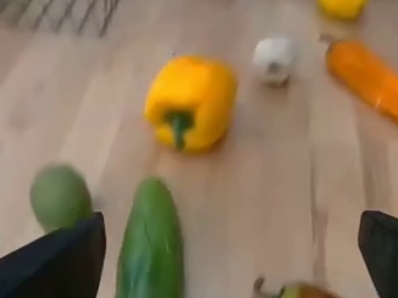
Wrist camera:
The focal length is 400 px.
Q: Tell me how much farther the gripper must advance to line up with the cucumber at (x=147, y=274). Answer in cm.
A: About 12.6 centimeters, forward only.
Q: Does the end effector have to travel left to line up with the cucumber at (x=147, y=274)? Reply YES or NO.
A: YES
